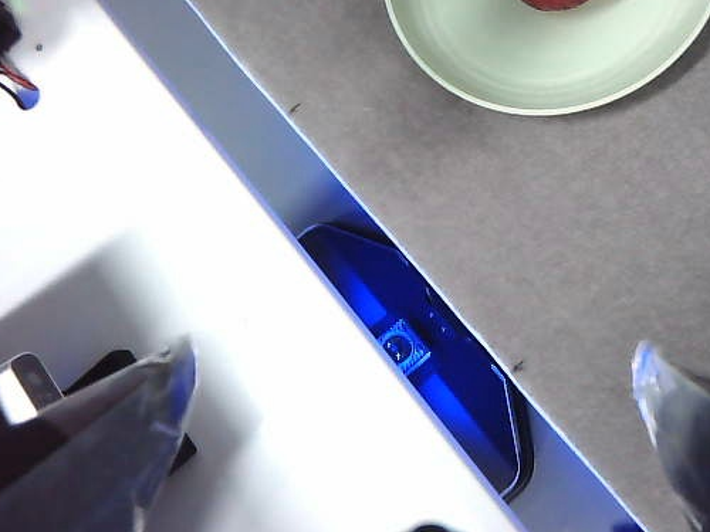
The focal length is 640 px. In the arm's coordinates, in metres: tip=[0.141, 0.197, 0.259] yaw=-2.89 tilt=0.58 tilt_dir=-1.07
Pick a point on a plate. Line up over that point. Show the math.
Plate: at (523, 54)
Spot straight below the gripper: (483, 358)
Gap right in the picture ≈ 0.025 m
Gap up in the picture ≈ 0.188 m
Picture right, in the arm's axes = (cos(yaw), sin(yaw)) = (cos(-2.89), sin(-2.89)) = (-0.969, -0.249)
Picture up, in the arm's axes = (-sin(yaw), cos(yaw)) = (0.249, -0.969)
Move = gap right × picture right + gap up × picture up = 0.025 × (-0.969, -0.249) + 0.188 × (0.249, -0.969) = (0.023, -0.188) m
Target = tip + move = (0.141, 0.197) + (0.023, -0.188) = (0.164, 0.009) m
Length of the move = √(0.023² + (-0.188)²) = 0.189 m
Lined up before moving (within 0.02 m)? 0.189 ≥ 0.02, so no
